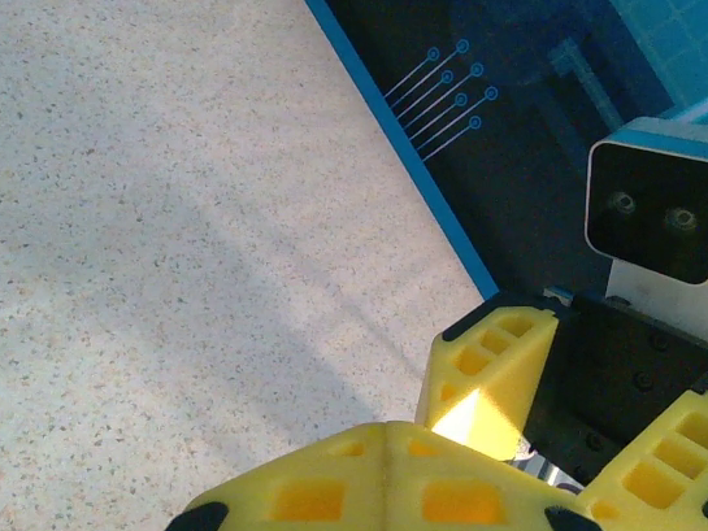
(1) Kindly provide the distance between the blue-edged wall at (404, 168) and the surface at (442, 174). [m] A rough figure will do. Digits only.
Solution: 0.08
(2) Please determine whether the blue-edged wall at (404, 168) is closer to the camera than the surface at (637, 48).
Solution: No.
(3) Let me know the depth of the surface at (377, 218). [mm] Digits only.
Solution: 587
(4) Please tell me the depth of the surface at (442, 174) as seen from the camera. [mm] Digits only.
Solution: 731
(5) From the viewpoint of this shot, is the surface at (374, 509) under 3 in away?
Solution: Yes.
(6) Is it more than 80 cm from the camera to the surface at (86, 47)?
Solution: No.
